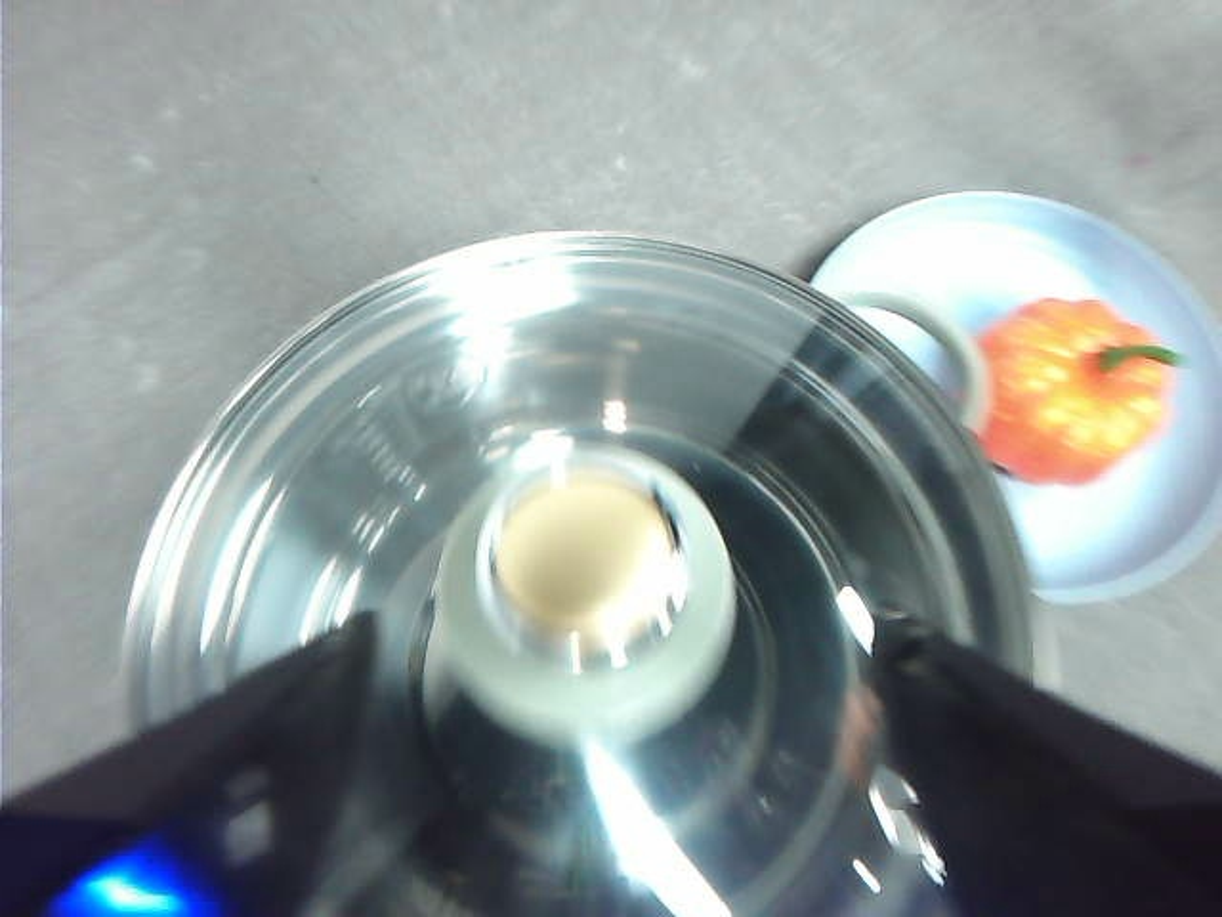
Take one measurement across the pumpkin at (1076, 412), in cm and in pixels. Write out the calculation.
Actual size: about 7.8 cm
Edges: (1076, 300), (1076, 482)
Size in the image = 482 - 300 = 182 px
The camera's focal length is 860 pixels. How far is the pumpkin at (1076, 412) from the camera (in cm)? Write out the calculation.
Distance = focal length * actual size / size in the image = 860 * 7.8 / 182 = 36.9 cm
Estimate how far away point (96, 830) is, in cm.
7.2
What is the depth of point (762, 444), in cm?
29.4
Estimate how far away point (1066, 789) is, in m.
0.084
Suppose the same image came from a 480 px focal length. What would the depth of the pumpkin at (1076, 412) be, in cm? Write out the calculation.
Distance = focal length * actual size / size in the image = 480 * 7.8 / 182 = 20.6 cm
